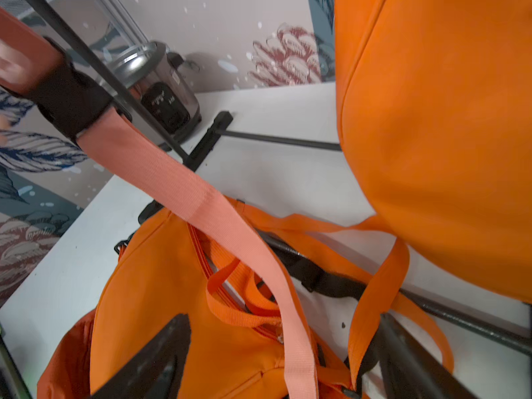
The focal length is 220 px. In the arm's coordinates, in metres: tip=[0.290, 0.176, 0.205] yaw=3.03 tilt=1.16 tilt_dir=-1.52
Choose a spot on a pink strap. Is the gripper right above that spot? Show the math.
Pink strap: at (112, 142)
Where the gripper would land: (343, 361)
Gap right in the image ≈ -0.129 m
Gap up in the image ≈ 0.120 m
Image right, in the arm's axes = (cos(yaw), sin(yaw)) = (cos(3.03), sin(3.03)) = (-0.994, 0.111)
Image up, in the arm's axes = (-sin(yaw), cos(yaw)) = (-0.111, -0.994)
Move = gap right × image right + gap up × image up = -0.129 × (-0.994, 0.111) + 0.120 × (-0.111, -0.994) = (0.115, -0.134) m
New position = tip + move = (0.290, 0.176) + (0.115, -0.134) = (0.405, 0.042) m
Length of the move = √(0.115² + (-0.134)²) = 0.177 m
Lined up (within 0.02 m)? 0.177 ≥ 0.02, so no
